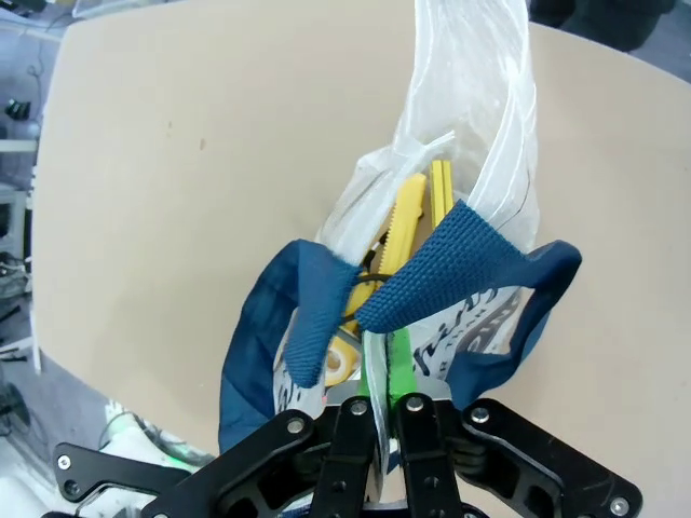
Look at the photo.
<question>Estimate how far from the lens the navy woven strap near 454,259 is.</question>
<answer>Roughly 0.109 metres.</answer>
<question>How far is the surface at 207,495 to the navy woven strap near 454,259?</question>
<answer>Roughly 0.089 metres.</answer>
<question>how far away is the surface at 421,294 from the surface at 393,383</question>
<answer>Roughly 0.029 metres.</answer>
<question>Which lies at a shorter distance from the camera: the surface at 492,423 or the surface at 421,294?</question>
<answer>The surface at 492,423.</answer>
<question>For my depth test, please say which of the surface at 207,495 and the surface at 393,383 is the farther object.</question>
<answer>The surface at 393,383.</answer>
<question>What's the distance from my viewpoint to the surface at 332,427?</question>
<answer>Roughly 0.100 metres.</answer>
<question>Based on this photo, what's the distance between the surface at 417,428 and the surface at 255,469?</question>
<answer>Roughly 0.041 metres.</answer>
